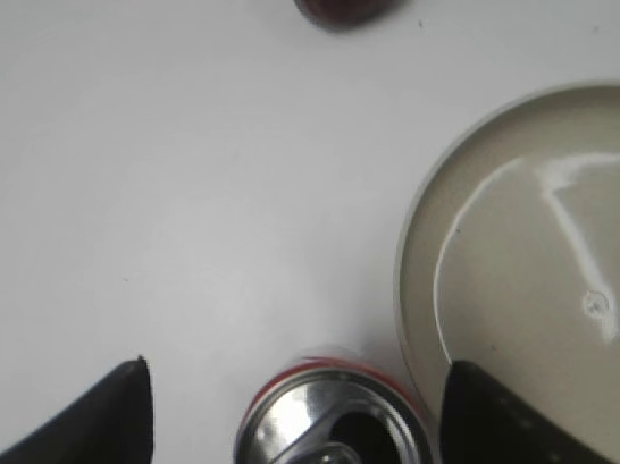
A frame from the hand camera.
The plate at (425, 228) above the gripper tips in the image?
yep
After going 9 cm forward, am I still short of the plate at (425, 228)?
yep
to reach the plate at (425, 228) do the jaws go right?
yep
